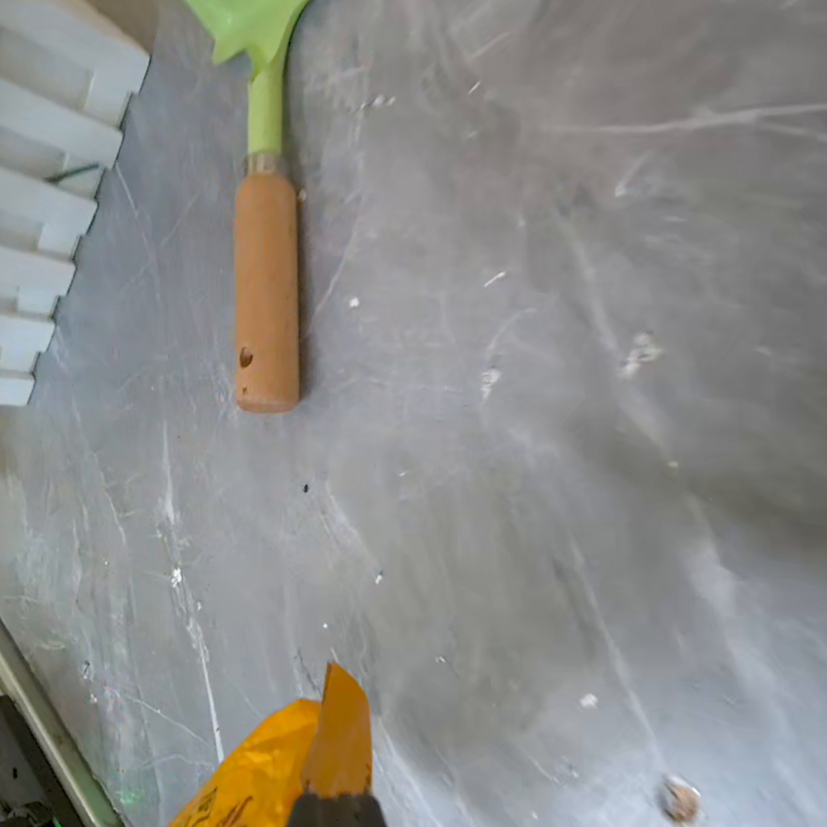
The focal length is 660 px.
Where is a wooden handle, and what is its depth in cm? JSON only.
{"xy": [267, 194], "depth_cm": 24.2}
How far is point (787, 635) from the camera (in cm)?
14.9
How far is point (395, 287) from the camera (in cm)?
22.3
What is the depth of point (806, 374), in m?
0.148
